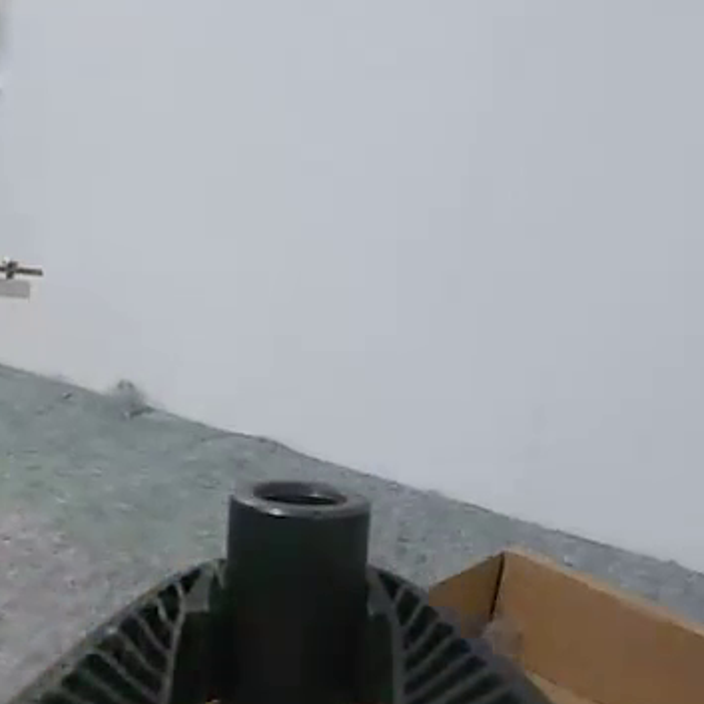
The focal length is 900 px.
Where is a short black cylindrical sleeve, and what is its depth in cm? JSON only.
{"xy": [290, 619], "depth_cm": 11.2}
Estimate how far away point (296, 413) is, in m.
0.546
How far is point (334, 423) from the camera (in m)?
0.534
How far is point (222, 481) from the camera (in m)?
0.493
